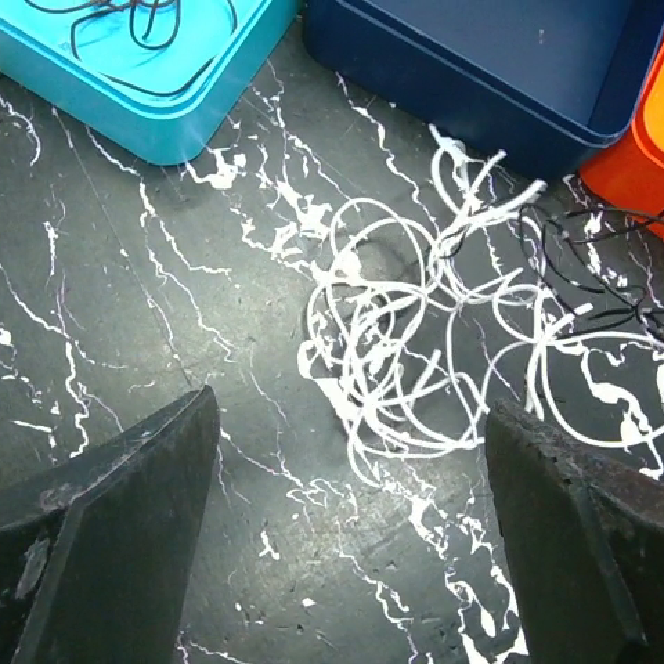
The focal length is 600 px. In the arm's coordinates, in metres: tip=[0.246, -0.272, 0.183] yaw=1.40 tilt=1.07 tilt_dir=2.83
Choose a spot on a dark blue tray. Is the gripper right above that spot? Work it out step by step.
Dark blue tray: pixel (523, 54)
Spot straight below the gripper: (269, 427)
Gap right in the picture: about 0.152 m
Gap up in the picture: about 0.233 m
Picture right, in the arm's axes = (cos(yaw), sin(yaw)) = (cos(1.40), sin(1.40)) = (0.170, 0.985)
Picture up, in the arm's axes = (-sin(yaw), cos(yaw)) = (-0.985, 0.170)
Move = gap right * picture right + gap up * picture up = 0.152 * (0.170, 0.985) + 0.233 * (-0.985, 0.170) = (-0.204, 0.189) m
New position = tip + move = (0.246, -0.272) + (-0.204, 0.189) = (0.042, -0.083) m
Length of the move = sqrt((-0.204)^2 + 0.189^2) = 0.278 m
Lined up (within 0.02 m)? 0.278 >= 0.02, so no
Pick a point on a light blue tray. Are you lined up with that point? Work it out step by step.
Light blue tray: pixel (161, 125)
Spot straight below the gripper: (269, 427)
Gap right in the picture: about -0.059 m
Gap up in the picture: about 0.134 m
Picture right, in the arm's axes = (cos(yaw), sin(yaw)) = (cos(1.40), sin(1.40)) = (0.170, 0.985)
Picture up, in the arm's axes = (-sin(yaw), cos(yaw)) = (-0.985, 0.170)
Move = gap right * picture right + gap up * picture up = -0.059 * (0.170, 0.985) + 0.134 * (-0.985, 0.170) = (-0.142, -0.035) m
New position = tip + move = (0.246, -0.272) + (-0.142, -0.035) = (0.104, -0.307) m
Length of the move = sqrt((-0.142)^2 + (-0.035)^2) = 0.146 m
Lined up (within 0.02 m)? 0.146 >= 0.02, so no
